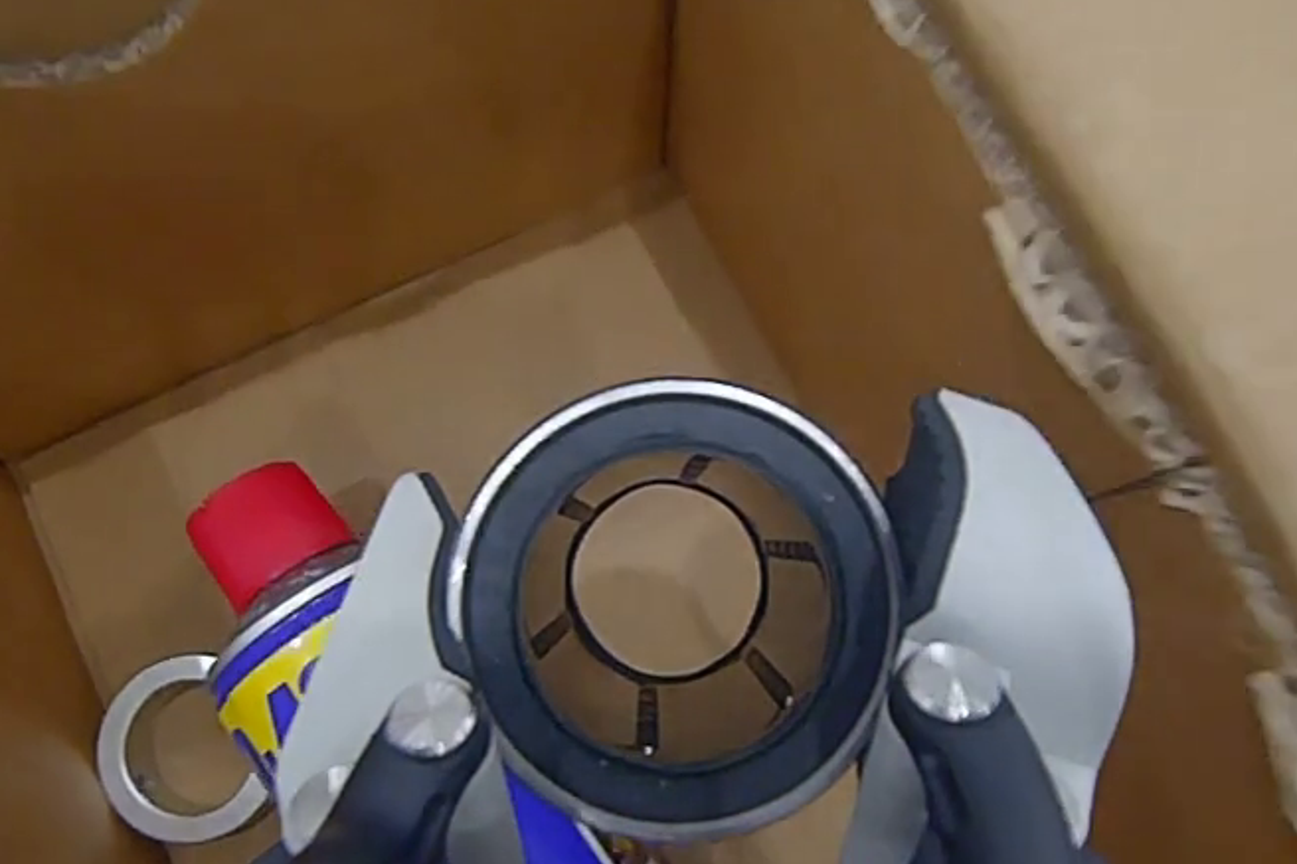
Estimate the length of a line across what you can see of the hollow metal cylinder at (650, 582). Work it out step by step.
Physical size ≈ 5.0 cm
Opposite edges: (514, 446), (841, 773)
Size in the image = √((841 - 514)² + (773 - 446)²) = 462 px
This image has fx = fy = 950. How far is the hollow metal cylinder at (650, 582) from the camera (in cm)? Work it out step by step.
Depth = focal length · physical size / size in the image = 950 · 5.0 / 462 = 10.3 cm
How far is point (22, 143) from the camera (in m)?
0.167
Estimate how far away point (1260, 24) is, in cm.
12.9
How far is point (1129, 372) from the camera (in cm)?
13.3
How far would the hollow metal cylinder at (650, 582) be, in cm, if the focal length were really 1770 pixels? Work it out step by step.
Depth = focal length · physical size / size in the image = 1770 · 5.0 / 462 = 19.2 cm
